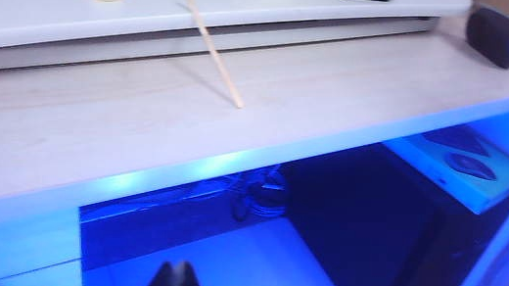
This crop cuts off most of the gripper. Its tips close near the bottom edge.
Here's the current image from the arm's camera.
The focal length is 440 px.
Tell the distance of the fingers tips to the stick.
a. 423 millimetres b. 220 millimetres
Answer: a. 423 millimetres
